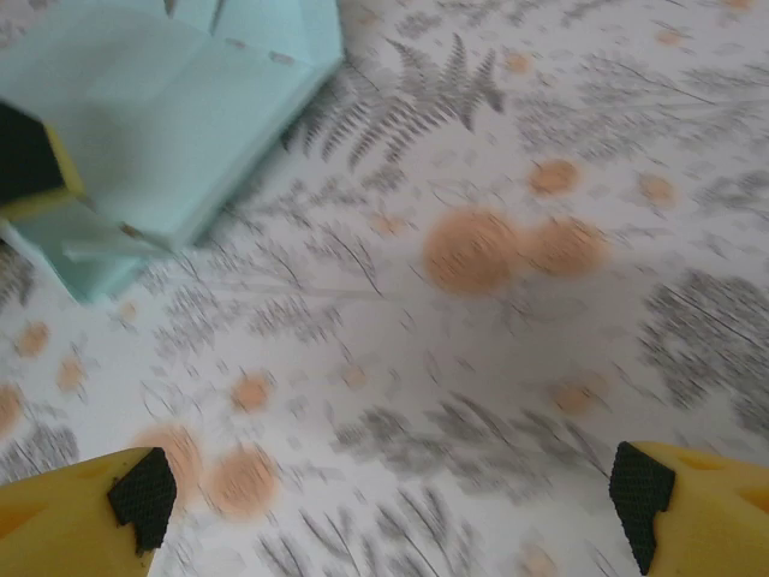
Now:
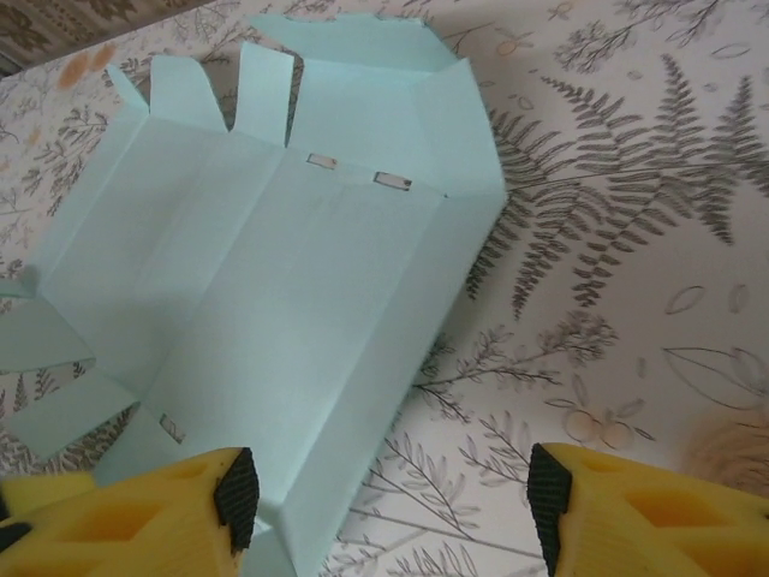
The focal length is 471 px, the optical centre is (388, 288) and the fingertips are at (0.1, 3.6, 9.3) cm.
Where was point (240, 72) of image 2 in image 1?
out of view
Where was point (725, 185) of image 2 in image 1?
[472, 101]
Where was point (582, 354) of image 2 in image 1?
[385, 187]
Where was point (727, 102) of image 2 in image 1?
[481, 60]
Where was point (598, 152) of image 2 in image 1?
[410, 80]
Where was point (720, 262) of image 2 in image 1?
[465, 140]
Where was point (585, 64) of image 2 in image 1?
[412, 34]
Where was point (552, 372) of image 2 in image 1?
[368, 199]
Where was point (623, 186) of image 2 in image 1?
[421, 100]
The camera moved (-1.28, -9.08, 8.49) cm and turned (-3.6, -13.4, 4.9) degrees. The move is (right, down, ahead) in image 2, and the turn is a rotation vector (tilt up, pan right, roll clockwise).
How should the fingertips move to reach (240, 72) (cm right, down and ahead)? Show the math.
Same point in image 1: out of view, so can't triangulate
Estimated depth ≈ 26.4 cm
Right of the camera = (x - centre x) · depth / focal length = (240 - 388) · 26.4 / 471 = -8.3 cm
Down from the camera = (y - centre y) · depth / focal length = (72 - 288) · 26.4 / 471 = -12.1 cm
Offset = (right, down, depth) - fingertips = (-8.3, -12.1, 26.4) - (0.1, 3.6, 9.3) = (-8.4, -15.7, 17.1) cm
Between the fingers? no
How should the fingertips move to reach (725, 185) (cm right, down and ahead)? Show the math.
Same point in image 1: (472, 101)
Lens distortion: small
With the camera's turn undone = (472, 101) rotated by (3.6, 13.4, -4.9) degrees = (577, 39)
Parallax in x = 577 - 725 = -148 px
Pixels from centre = 577 - 388 = 189 px
Depth = (focal length · move right - pixels from centre · move ahead) / parallax = (471 · (-1.28) - 189 · 8.49) / (-148) = (-602.88 - 1604.61) / (-148) = -2207.49 / (-148) = 14.9 cm
Right of the camera = (x - centre x) · depth / focal length = (725 - 388) · 14.9 / 471 = 10.7 cm
Down from the camera = (y - centre y) · depth / focal length = (185 - 288) · 14.9 / 471 = -3.3 cm
Offset = (right, down, depth) - fingertips = (10.7, -3.3, 14.9) - (0.1, 3.6, 9.3) = (10.6, -6.9, 5.6) cm
Between the fingers? no
